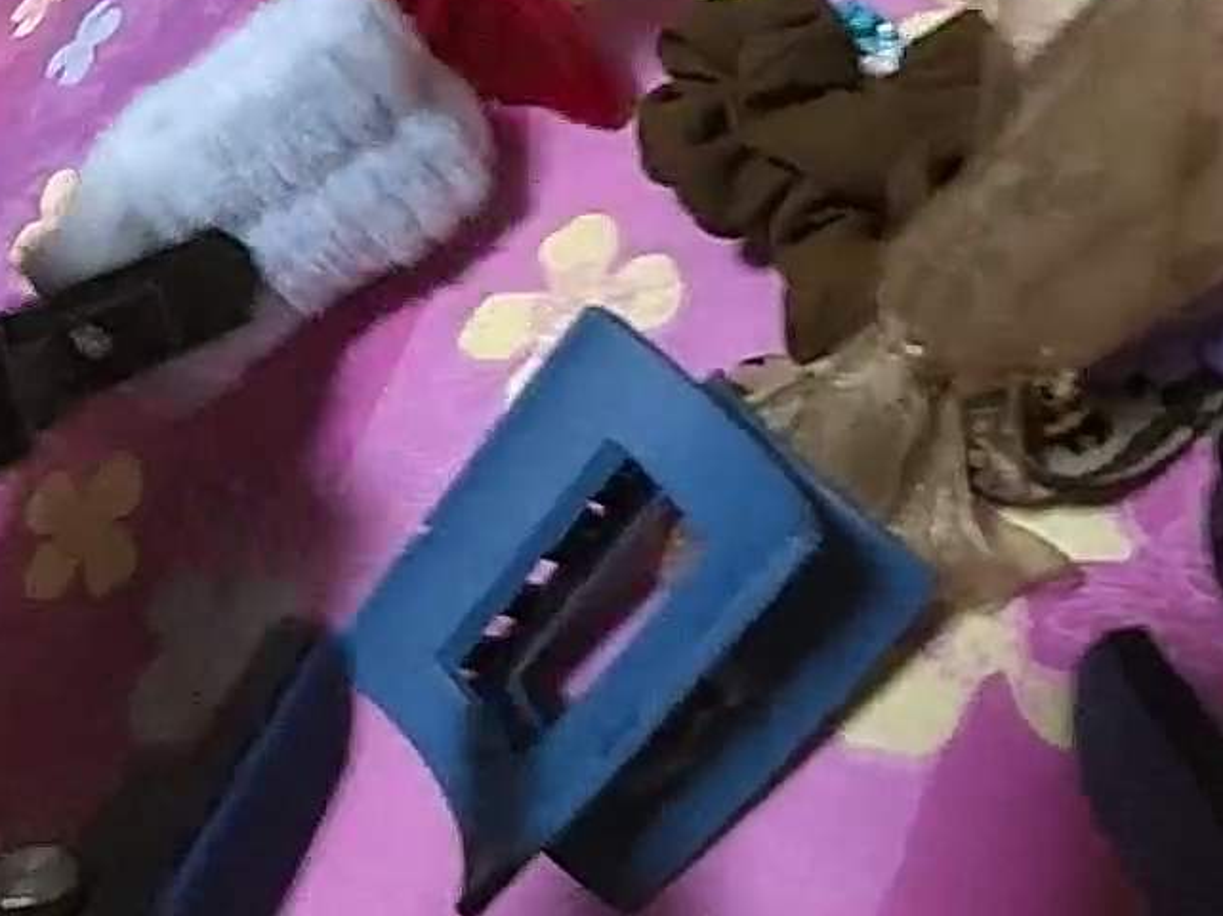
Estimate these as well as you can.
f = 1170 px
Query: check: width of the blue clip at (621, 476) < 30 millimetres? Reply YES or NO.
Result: NO
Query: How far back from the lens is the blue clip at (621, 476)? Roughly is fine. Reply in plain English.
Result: Judging by eye, the blue clip at (621, 476) is 151 millimetres from the camera.
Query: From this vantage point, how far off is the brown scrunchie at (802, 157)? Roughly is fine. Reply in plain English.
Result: The camera sees the brown scrunchie at (802, 157) at a depth of 163 millimetres.
